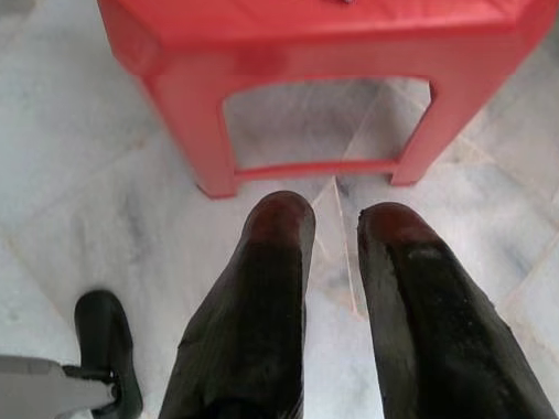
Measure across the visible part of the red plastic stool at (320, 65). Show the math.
Real size ≈ 22.7 cm
Opposite edges: (124, 65), (517, 65)
Size in pixels = 517 − 124 = 393 px
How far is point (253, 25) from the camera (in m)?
0.220
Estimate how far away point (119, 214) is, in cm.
64.5
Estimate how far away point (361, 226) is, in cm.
13.5
